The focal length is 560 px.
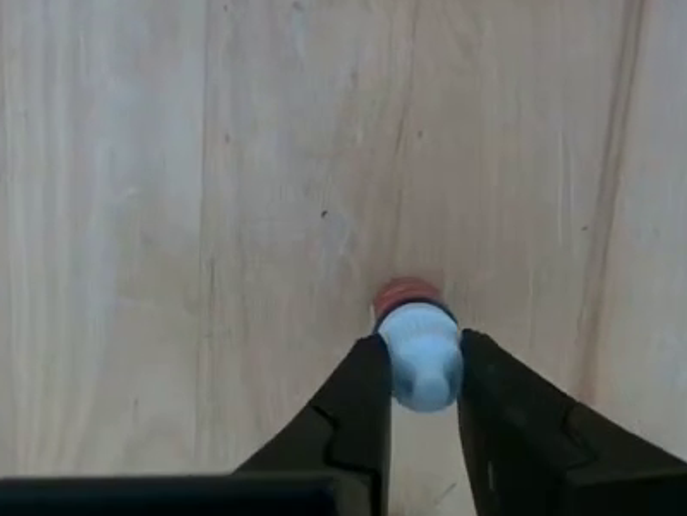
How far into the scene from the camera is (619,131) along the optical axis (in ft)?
0.41

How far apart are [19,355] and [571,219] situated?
13.9 cm

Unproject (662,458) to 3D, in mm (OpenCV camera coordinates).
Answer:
(35, 22, 59)

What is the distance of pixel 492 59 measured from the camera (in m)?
0.12

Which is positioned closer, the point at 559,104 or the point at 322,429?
the point at 322,429

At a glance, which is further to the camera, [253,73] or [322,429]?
[253,73]

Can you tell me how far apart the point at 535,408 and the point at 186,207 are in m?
0.09

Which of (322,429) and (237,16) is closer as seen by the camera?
(322,429)

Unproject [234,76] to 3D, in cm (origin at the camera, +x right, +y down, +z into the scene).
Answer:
(-2.5, -4.1, 12.7)

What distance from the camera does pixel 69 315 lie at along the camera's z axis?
0.14 metres

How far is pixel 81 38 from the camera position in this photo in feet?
0.42

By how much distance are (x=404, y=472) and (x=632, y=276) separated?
7.5cm

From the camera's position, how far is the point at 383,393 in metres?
0.08

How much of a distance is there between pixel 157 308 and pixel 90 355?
2.1 cm

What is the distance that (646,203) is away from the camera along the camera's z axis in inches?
5.07

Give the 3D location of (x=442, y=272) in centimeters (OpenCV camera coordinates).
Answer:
(2.4, 0.3, 13.3)

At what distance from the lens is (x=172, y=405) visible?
14.1cm

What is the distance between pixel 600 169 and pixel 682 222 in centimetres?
2.4

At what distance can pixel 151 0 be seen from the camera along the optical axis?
125 mm

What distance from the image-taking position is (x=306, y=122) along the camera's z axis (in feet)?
0.42

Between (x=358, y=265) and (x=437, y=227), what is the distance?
0.82 inches
